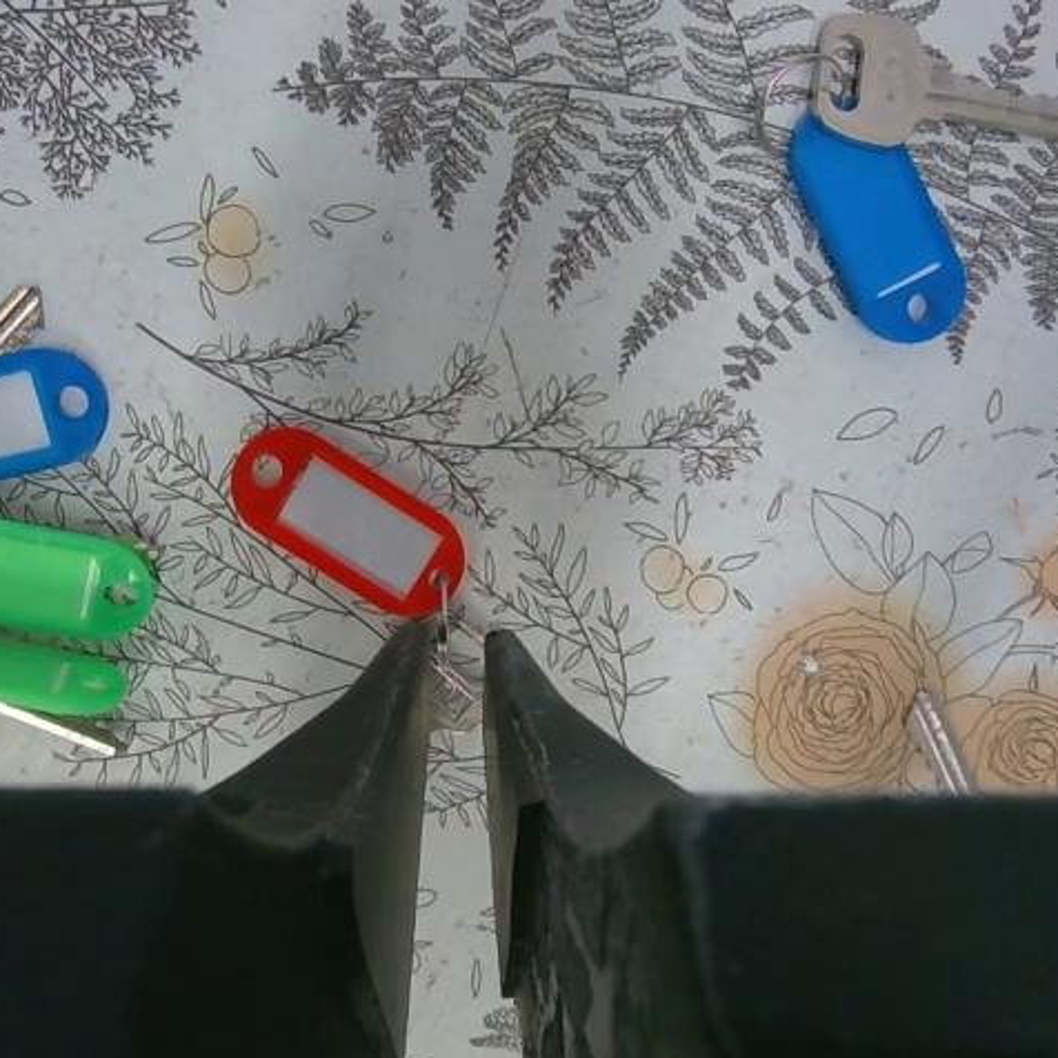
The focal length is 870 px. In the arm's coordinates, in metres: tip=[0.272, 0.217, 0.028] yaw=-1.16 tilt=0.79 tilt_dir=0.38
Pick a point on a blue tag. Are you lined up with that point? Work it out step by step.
Blue tag: at (883, 232)
Going straight down, the gripper lands at: (453, 627)
Gap right in the image ≈ 0.081 m
Gap up in the image ≈ 0.076 m
Image right, in the arm's axes = (cos(yaw), sin(yaw)) = (cos(-1.16), sin(-1.16)) = (0.399, -0.917)
Image up, in the arm's axes = (-sin(yaw), cos(yaw)) = (0.917, 0.399)
Move = gap right × image right + gap up × image up = 0.081 × (0.399, -0.917) + 0.076 × (0.917, 0.399) = (0.102, -0.044) m
Goal = tip + move = (0.272, 0.217) + (0.102, -0.044) = (0.374, 0.173) m
Length of the move = √(0.102² + (-0.044)²) = 0.111 m
Lined up (within 0.02 m)? 0.111 ≥ 0.02, so no
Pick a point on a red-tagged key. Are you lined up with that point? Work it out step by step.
Red-tagged key: at (305, 494)
Going straight down, the gripper lands at: (453, 627)
Gap right in the image ≈ -0.028 m
Gap up in the image ≈ 0.026 m
Image right, in the arm's axes = (cos(yaw), sin(yaw)) = (cos(-1.16), sin(-1.16)) = (0.399, -0.917)
Image up, in the arm's axes = (-sin(yaw), cos(yaw)) = (0.917, 0.399)
Move = gap right × image right + gap up × image up = -0.028 × (0.399, -0.917) + 0.026 × (0.917, 0.399) = (0.013, 0.036) m
Goal = tip + move = (0.272, 0.217) + (0.013, 0.036) = (0.285, 0.253) m
Length of the move = √(0.013² + 0.036²) = 0.038 m
Lined up (within 0.02 m)? 0.038 ≥ 0.02, so no
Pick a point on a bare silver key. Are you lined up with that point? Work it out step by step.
Bare silver key: at (903, 87)
Going straight down, the gripper lands at: (453, 627)
Gap right in the image ≈ 0.085 m
Gap up in the image ≈ 0.103 m
Image right, in the arm's axes = (cos(yaw), sin(yaw)) = (cos(-1.16), sin(-1.16)) = (0.399, -0.917)
Image up, in the arm's axes = (-sin(yaw), cos(yaw)) = (0.917, 0.399)
Move = gap right × image right + gap up × image up = 0.085 × (0.399, -0.917) + 0.103 × (0.917, 0.399) = (0.128, -0.037) m
Goal = tip + move = (0.272, 0.217) + (0.128, -0.037) = (0.400, 0.180) m
Length of the move = √(0.128² + (-0.037)²) = 0.133 m
Lined up (within 0.02 m)? 0.133 ≥ 0.02, so no
